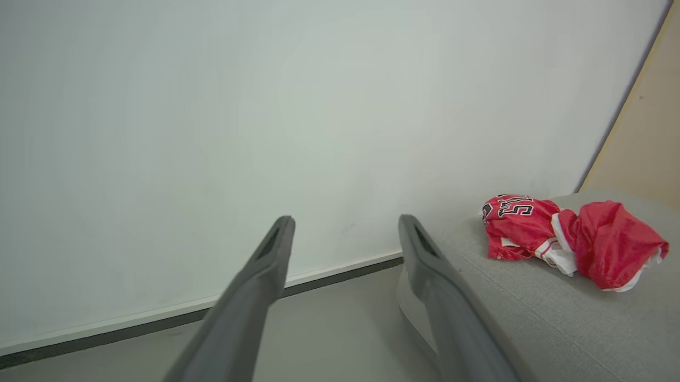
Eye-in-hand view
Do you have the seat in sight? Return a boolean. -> True
